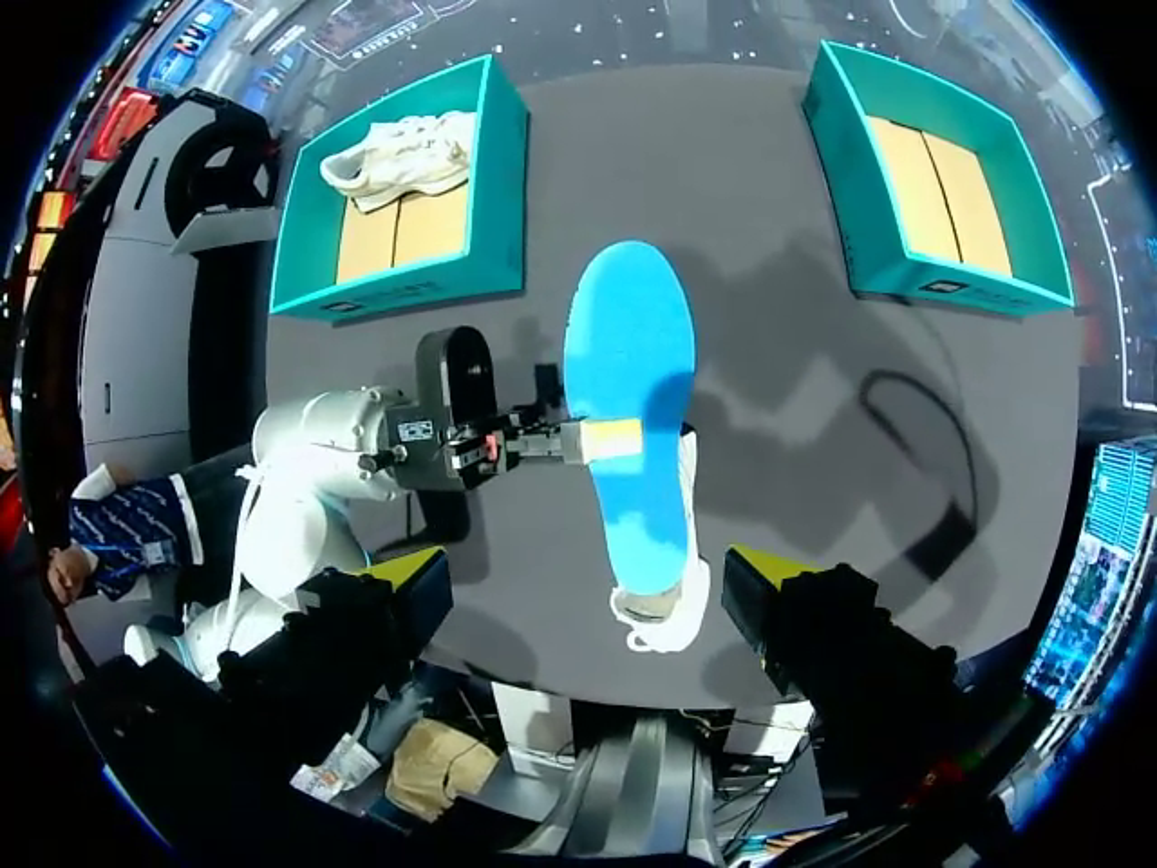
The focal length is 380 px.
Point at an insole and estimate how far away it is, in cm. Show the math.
Pixel: (628, 348)
Opposite edges: (573, 417), (682, 417)
Apparent span = 682 - 573 = 109 px
Real span: about 7.1 cm
Distance = focal length * real span / apparent span = 380 * 7.1 / 109 = 24.8 cm
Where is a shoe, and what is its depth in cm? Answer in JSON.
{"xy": [416, 154], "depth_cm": 39.0}
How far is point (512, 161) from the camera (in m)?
0.399
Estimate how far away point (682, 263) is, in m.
0.413
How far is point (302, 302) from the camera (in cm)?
39.2
